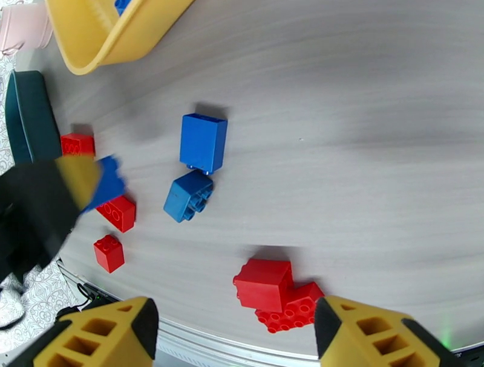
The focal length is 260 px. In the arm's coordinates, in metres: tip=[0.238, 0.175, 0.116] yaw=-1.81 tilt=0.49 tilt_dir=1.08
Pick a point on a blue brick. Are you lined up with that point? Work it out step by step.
Blue brick: pixel (204, 133)
Going straight down, the gripper lands at: (311, 208)
Error right in the picture ≈ -0.077 m
Error up in the picture ≈ 0.051 m
Picture right, in the arm's axes = (cos(yaw), sin(yaw)) = (cos(-1.81), sin(-1.81)) = (-0.237, -0.972)
Picture up, in the arm's axes = (-sin(yaw), cos(yaw)) = (0.972, -0.237)
Move = error right × picture right + error up × picture up = -0.077 × (-0.237, -0.972) + 0.051 × (0.972, -0.237) = (0.068, 0.063) m
Goal = tip + move = (0.238, 0.175) + (0.068, 0.063) = (0.306, 0.238) m
Length of the move = √(0.068² + 0.063²) = 0.093 m
Lined up (within 0.02 m)? 0.093 ≥ 0.02, so no
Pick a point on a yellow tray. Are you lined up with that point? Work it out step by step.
Yellow tray: pixel (94, 37)
Going straight down, the gripper lands at: (311, 208)
Error right in the picture ≈ -0.197 m
Error up in the picture ≈ 0.152 m
Picture right, in the arm's axes = (cos(yaw), sin(yaw)) = (cos(-1.81), sin(-1.81)) = (-0.237, -0.972)
Picture up, in the arm's axes = (-sin(yaw), cos(yaw)) = (0.972, -0.237)
Move = error right × picture right + error up × picture up = -0.197 × (-0.237, -0.972) + 0.152 × (0.972, -0.237) = (0.194, 0.155) m
Goal = tip + move = (0.238, 0.175) + (0.194, 0.155) = (0.432, 0.330) m
Length of the move = √(0.194² + 0.155²) = 0.248 m
Lined up (within 0.02 m)? 0.248 ≥ 0.02, so no
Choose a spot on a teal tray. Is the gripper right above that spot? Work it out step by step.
Teal tray: pixel (34, 138)
Going straight down, the gripper lands at: (311, 208)
Error right in the picture ≈ -0.366 m
Error up in the picture ≈ 0.053 m
Picture right, in the arm's axes = (cos(yaw), sin(yaw)) = (cos(-1.81), sin(-1.81)) = (-0.237, -0.972)
Picture up, in the arm's axes = (-sin(yaw), cos(yaw)) = (0.972, -0.237)
Move = error right × picture right + error up × picture up = -0.366 × (-0.237, -0.972) + 0.053 × (0.972, -0.237) = (0.138, 0.343) m
Goal = tip + move = (0.238, 0.175) + (0.138, 0.343) = (0.376, 0.518) m
Length of the move = √(0.138² + 0.343²) = 0.370 m
Lined up (within 0.02 m)? 0.370 ≥ 0.02, so no
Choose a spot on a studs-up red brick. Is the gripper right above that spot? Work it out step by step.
Studs-up red brick: pixel (108, 248)
Going straight down, the gripper lands at: (311, 208)
Error right in the picture ≈ -0.245 m
Error up in the picture ≈ -0.104 m
Picture right, in the arm's axes = (cos(yaw), sin(yaw)) = (cos(-1.81), sin(-1.81)) = (-0.237, -0.972)
Picture up, in the arm's axes = (-sin(yaw), cos(yaw)) = (0.972, -0.237)
Move = error right × picture right + error up × picture up = -0.245 × (-0.237, -0.972) + (-0.104) × (0.972, -0.237) = (-0.043, 0.263) m
Goal = tip + move = (0.238, 0.175) + (-0.043, 0.263) = (0.195, 0.438) m
Length of the move = √((-0.043)² + 0.263²) = 0.266 m
Lined up (within 0.02 m)? 0.266 ≥ 0.02, so no
